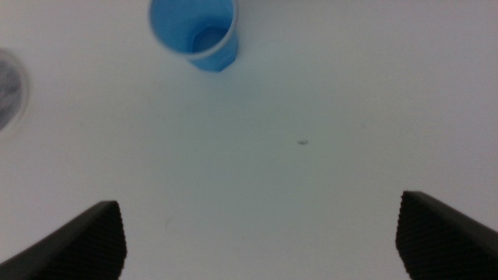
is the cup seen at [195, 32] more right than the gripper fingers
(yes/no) No.
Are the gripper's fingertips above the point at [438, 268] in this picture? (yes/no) Yes.
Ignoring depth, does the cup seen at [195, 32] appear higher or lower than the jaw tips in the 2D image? Higher.
